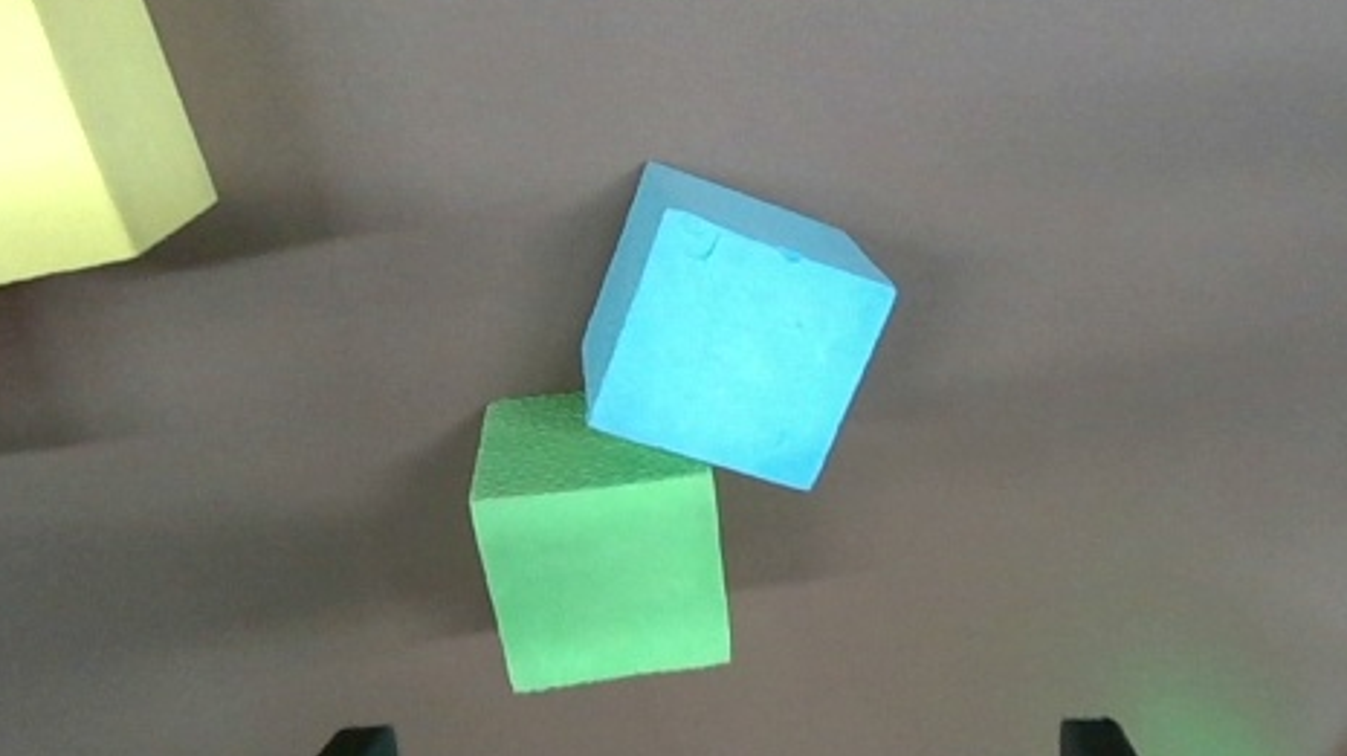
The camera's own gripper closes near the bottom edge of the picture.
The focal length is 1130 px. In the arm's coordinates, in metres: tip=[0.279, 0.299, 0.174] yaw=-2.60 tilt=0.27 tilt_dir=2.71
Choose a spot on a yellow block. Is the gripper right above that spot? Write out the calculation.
Yellow block: at (36, 152)
Going straight down, the gripper lands at: (681, 416)
Gap right in the image: about -0.130 m
Gap up in the image: about 0.070 m
Image right, in the arm's axes = (cos(yaw), sin(yaw)) = (cos(-2.60), sin(-2.60)) = (-0.857, -0.516)
Image up, in the arm's axes = (-sin(yaw), cos(yaw)) = (0.516, -0.857)
Move = gap right * image right + gap up * image up = -0.130 * (-0.857, -0.516) + 0.070 * (0.516, -0.857) = (0.148, 0.007) m
Target = tip + move = (0.279, 0.299) + (0.148, 0.007) = (0.427, 0.306) m
Length of the move = sqrt(0.148^2 + 0.007^2) = 0.148 m
Lined up (within 0.02 m)? 0.148 >= 0.02, so no
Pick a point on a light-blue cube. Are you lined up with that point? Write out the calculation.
Light-blue cube: at (737, 314)
Going straight down, the gripper lands at: (681, 416)
Gap right in the image: about 0.015 m
Gap up in the image: about 0.025 m
Image right, in the arm's axes = (cos(yaw), sin(yaw)) = (cos(-2.60), sin(-2.60)) = (-0.857, -0.516)
Image up, in the arm's axes = (-sin(yaw), cos(yaw)) = (0.516, -0.857)
Move = gap right * image right + gap up * image up = 0.015 * (-0.857, -0.516) + 0.025 * (0.516, -0.857) = (0.000, -0.029) m
Target = tip + move = (0.279, 0.299) + (0.000, -0.029) = (0.279, 0.270) m
Length of the move = sqrt(0.000^2 + (-0.029)^2) = 0.029 m
Lined up (within 0.02 m)? 0.029 >= 0.02, so no
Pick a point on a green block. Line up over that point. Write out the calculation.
Green block: at (598, 528)
Going straight down, the gripper lands at: (681, 416)
Gap right in the image: about -0.022 m
Gap up in the image: about -0.027 m
Image right, in the arm's axes = (cos(yaw), sin(yaw)) = (cos(-2.60), sin(-2.60)) = (-0.857, -0.516)
Image up, in the arm's axes = (-sin(yaw), cos(yaw)) = (0.516, -0.857)
Move = gap right * image right + gap up * image up = -0.022 * (-0.857, -0.516) + (-0.027) * (0.516, -0.857) = (0.005, 0.034) m
Target = tip + move = (0.279, 0.299) + (0.005, 0.034) = (0.284, 0.333) m
Length of the move = sqrt(0.005^2 + 0.034^2) = 0.034 m
Lined up before the move (within 0.02 m)? 0.034 >= 0.02, so no
